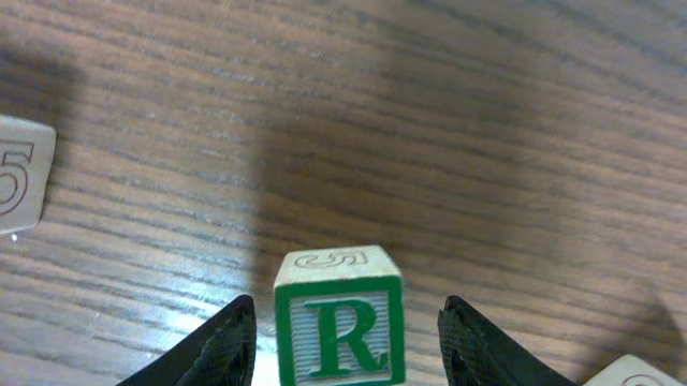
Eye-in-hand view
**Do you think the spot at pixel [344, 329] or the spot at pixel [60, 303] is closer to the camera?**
spot at pixel [344, 329]

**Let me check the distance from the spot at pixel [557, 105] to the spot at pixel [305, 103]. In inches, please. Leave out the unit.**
3.2

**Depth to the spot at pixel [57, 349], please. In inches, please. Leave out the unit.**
4.1

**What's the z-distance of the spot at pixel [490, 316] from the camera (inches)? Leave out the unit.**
4.6

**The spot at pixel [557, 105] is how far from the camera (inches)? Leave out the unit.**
4.5

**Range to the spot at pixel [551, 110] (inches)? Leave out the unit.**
4.5

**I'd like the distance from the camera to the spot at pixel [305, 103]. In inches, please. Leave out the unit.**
4.2

